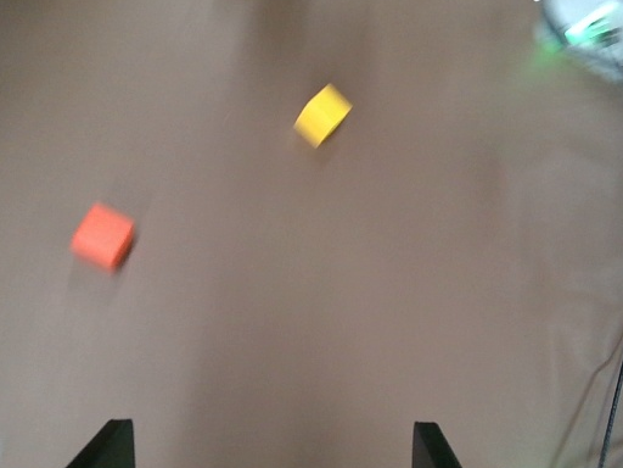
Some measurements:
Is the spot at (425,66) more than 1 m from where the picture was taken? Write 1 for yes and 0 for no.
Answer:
0
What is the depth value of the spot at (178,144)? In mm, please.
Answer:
Roughly 636 mm.
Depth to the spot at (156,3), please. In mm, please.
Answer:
The depth is 684 mm.
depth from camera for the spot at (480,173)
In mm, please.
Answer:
Roughly 811 mm.
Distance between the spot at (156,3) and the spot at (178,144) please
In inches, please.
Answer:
About 8.7 in, straight-line.
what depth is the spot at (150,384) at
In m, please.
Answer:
0.541 m from the camera.
